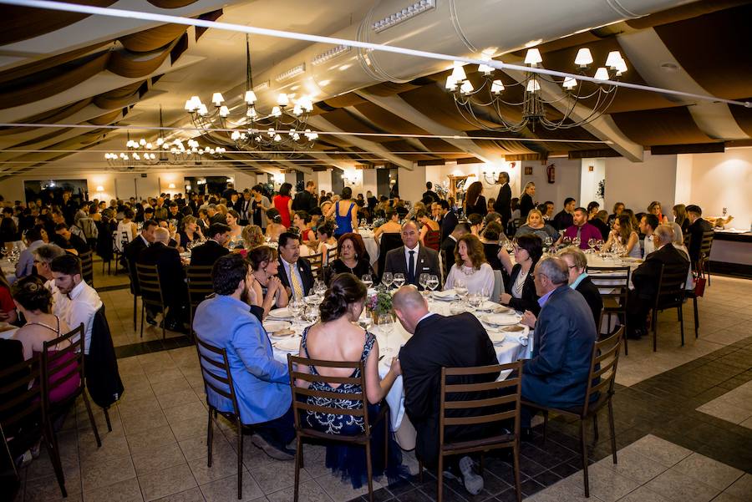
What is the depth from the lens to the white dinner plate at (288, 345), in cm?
326.6
